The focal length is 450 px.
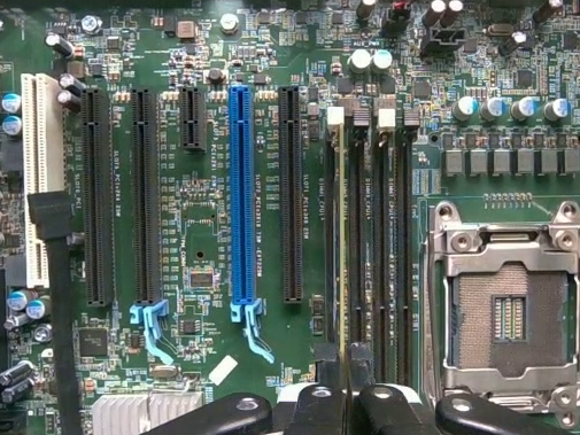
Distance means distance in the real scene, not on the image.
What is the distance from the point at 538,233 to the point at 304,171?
0.350 ft

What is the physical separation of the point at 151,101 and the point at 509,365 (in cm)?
19.4

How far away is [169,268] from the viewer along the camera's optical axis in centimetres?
20.1

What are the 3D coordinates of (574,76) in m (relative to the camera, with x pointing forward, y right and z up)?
(0.195, 0.128, 0.064)

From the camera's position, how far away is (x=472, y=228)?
19.3cm

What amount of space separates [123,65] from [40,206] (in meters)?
0.069

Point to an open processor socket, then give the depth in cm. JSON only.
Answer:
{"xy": [510, 315], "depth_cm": 19.5}

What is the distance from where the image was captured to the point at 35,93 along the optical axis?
0.186 metres

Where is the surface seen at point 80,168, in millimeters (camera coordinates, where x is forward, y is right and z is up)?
(200, -91, 21)

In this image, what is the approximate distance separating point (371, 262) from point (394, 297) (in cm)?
1.9

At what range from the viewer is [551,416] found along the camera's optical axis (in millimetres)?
197

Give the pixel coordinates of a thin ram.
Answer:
[343,235]

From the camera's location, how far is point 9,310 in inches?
7.74

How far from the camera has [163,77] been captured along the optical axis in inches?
7.83

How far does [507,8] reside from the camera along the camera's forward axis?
195 millimetres

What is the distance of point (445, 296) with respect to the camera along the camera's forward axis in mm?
196
